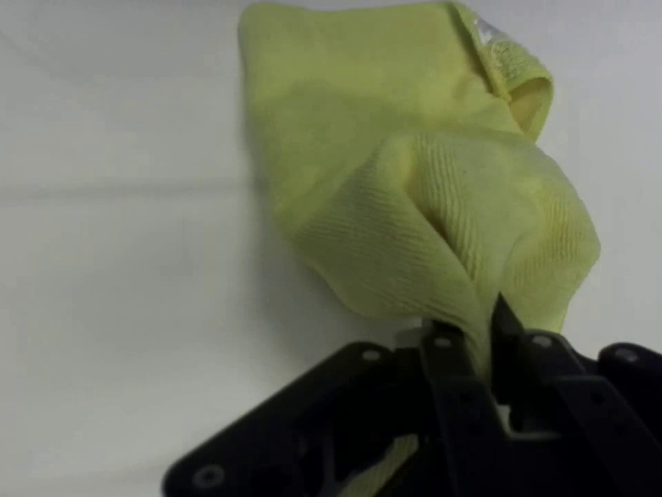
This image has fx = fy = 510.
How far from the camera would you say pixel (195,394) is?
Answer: around 26.5 cm
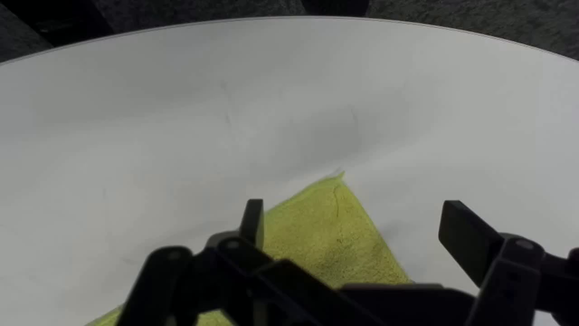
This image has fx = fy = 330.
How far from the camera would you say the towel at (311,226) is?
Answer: around 23.2 cm
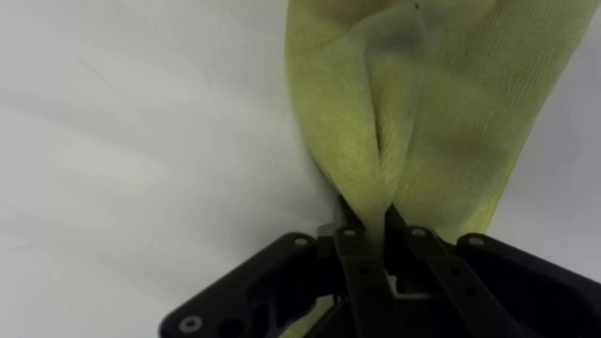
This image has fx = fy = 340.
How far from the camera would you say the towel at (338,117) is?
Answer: around 15.6 cm
